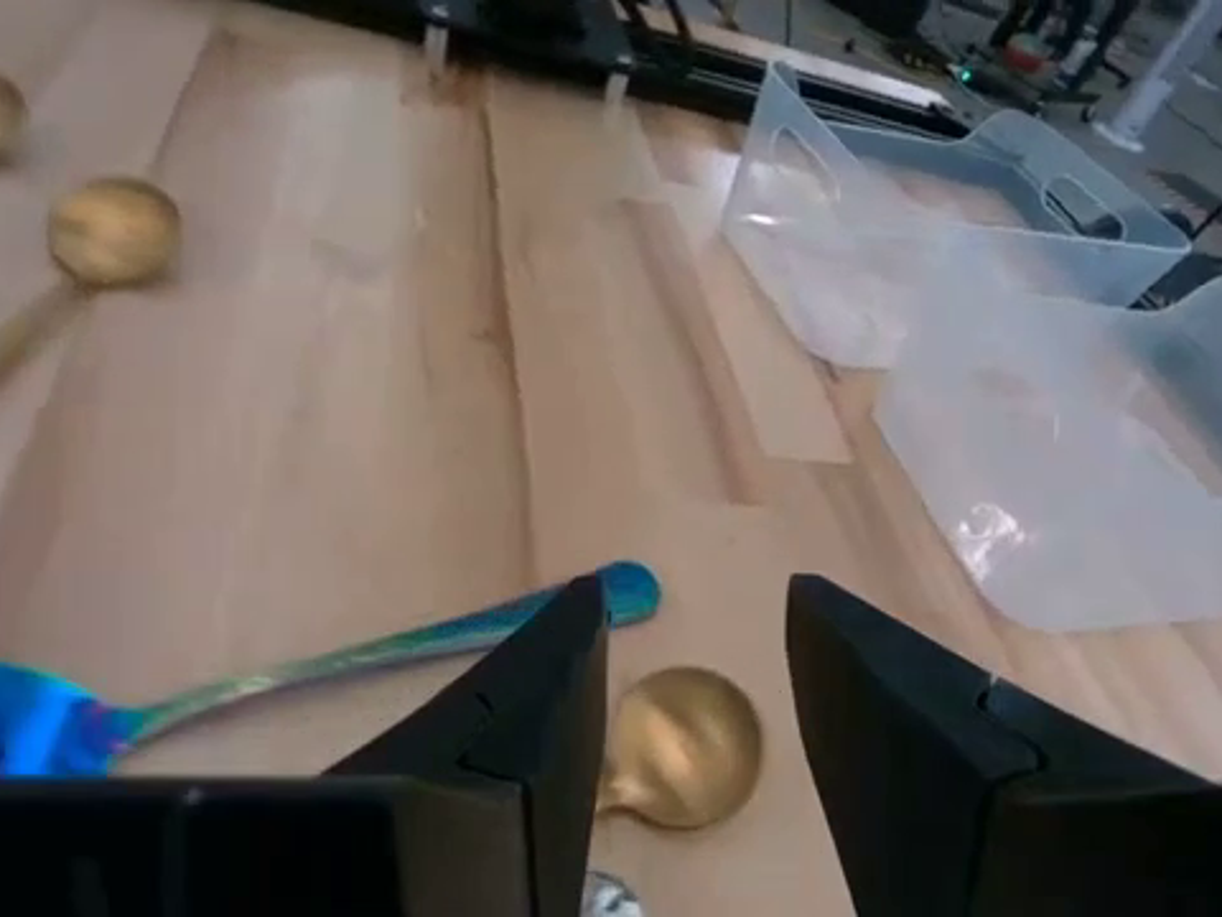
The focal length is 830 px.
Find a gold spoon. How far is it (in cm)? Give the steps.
Pixel: (683, 739)
Edges: (670, 825), (701, 671)
Apparent span = √((701 - 670)² + (825 - 671)²) = 157 px
Actual span ≈ 3.8 cm
Distance = focal length × actual span / apparent span = 830 × 3.8 / 157 = 20.1 cm
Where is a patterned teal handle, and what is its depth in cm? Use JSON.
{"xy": [640, 597], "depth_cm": 24.7}
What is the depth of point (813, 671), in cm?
9.6
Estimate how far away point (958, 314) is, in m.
0.323
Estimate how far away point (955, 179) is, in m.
0.518
